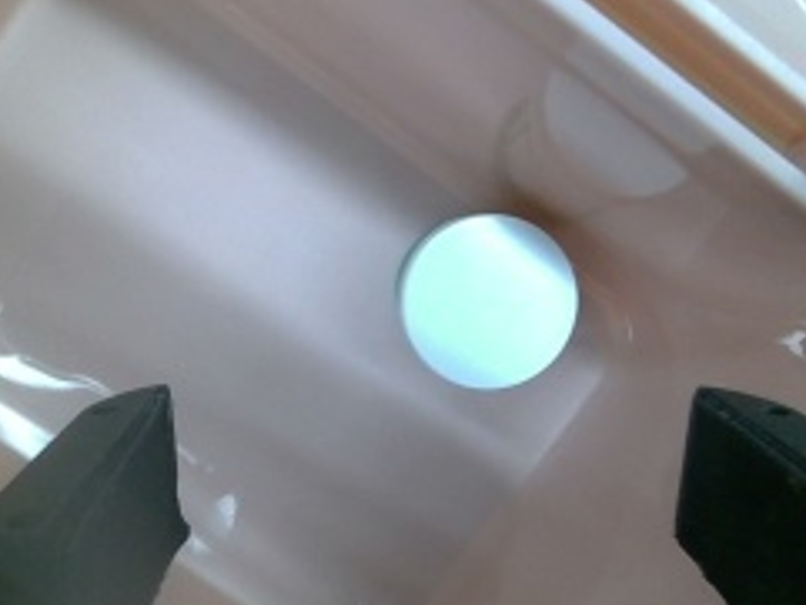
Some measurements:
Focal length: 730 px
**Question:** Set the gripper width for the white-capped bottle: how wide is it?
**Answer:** Maybe 40 mm.

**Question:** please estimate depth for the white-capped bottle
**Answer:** Approximately 165 mm.

